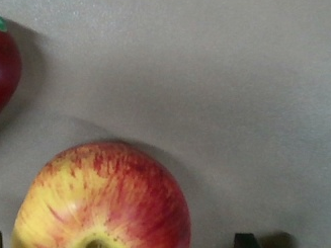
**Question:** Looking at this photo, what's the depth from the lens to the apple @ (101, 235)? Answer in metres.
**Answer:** 0.146 metres

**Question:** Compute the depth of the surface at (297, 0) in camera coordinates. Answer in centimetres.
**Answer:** 19.5 centimetres

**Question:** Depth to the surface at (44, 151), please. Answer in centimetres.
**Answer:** 20.2 centimetres

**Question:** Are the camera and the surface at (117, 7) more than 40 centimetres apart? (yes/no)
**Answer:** no

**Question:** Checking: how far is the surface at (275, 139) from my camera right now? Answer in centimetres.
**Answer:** 20.7 centimetres

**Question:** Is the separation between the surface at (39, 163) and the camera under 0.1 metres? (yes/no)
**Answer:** no

